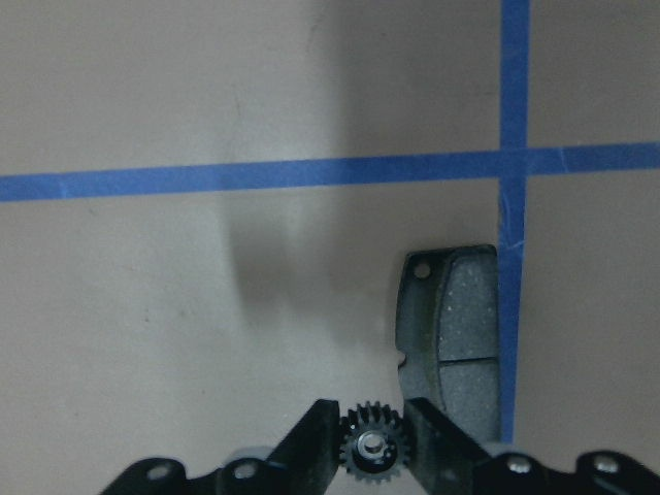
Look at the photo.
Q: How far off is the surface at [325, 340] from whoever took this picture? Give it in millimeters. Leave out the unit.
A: 199
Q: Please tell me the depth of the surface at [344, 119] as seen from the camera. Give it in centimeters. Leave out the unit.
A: 17.6
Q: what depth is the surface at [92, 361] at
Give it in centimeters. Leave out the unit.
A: 20.3
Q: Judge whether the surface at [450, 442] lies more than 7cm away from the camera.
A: Yep.
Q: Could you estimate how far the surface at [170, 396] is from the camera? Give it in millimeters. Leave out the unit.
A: 207
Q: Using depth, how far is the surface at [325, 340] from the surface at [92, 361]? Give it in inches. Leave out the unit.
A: 3.9
